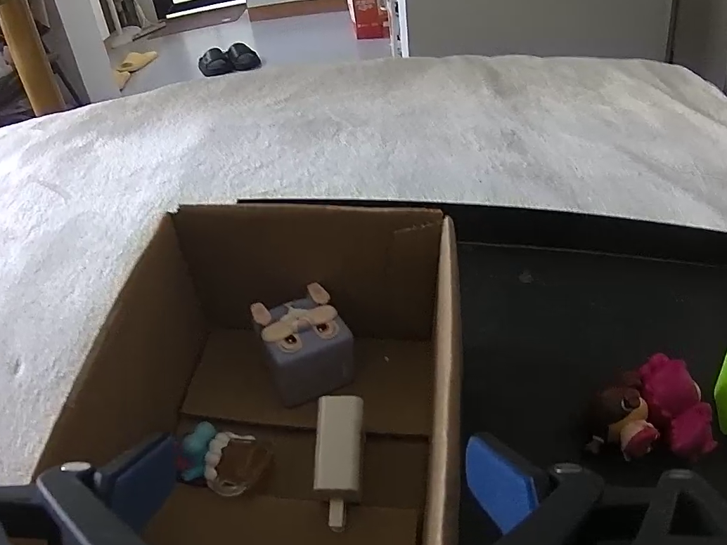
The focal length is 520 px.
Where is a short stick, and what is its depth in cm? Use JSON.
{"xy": [339, 451], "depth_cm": 23.3}
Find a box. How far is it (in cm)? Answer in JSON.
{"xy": [446, 381], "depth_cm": 19.0}
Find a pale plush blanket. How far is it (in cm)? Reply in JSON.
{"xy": [401, 142], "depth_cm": 51.6}
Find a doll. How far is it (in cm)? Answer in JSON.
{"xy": [654, 409], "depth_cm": 23.8}
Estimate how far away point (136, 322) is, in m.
0.250
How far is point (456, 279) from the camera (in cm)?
22.0
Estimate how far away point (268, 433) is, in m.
0.281
